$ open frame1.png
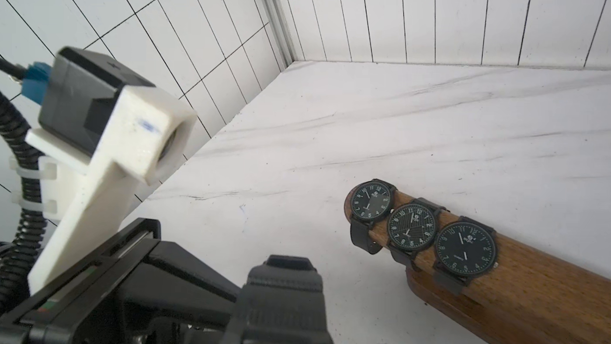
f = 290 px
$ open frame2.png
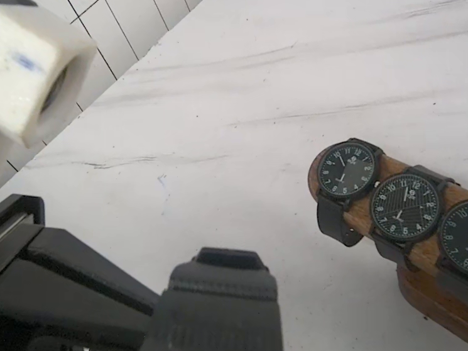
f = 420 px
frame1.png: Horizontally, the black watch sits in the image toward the right.
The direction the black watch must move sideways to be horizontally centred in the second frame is left.
